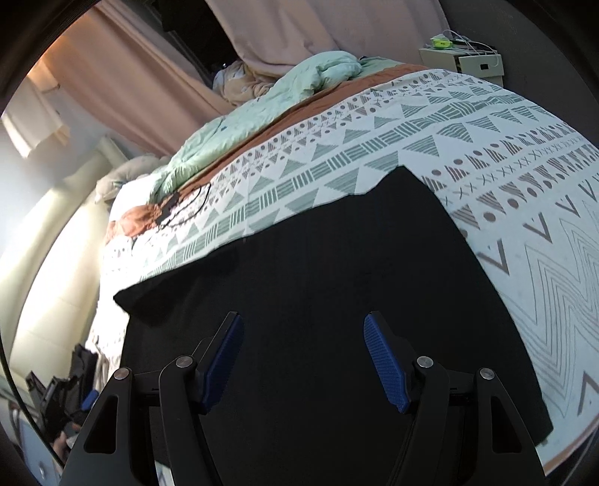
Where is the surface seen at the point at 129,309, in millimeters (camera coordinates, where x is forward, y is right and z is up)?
(349, -340, -103)

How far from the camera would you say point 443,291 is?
0.198 m

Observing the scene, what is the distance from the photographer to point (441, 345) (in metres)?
0.172

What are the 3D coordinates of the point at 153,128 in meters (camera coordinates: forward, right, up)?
(1.199, -1.070, 0.922)

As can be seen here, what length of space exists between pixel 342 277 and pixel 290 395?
14.6 centimetres

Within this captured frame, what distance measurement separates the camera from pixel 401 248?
248 mm

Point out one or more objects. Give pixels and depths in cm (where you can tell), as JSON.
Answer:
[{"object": "bedspread", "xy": [524, 186]}, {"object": "black garment", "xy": [307, 292], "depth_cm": 27.6}, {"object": "nightstand", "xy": [464, 63]}]

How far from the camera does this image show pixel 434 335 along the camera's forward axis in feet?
0.593

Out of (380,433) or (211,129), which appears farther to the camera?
(211,129)

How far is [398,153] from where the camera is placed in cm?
36.7

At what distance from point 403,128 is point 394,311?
405 mm

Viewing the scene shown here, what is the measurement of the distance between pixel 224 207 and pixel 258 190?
10.8cm

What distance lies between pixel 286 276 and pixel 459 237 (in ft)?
0.736

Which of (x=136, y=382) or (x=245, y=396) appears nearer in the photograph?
(x=136, y=382)

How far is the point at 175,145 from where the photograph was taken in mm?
1353

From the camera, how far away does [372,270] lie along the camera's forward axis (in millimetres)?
251

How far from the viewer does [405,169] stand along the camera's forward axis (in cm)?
31.8

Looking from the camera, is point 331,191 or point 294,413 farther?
point 331,191
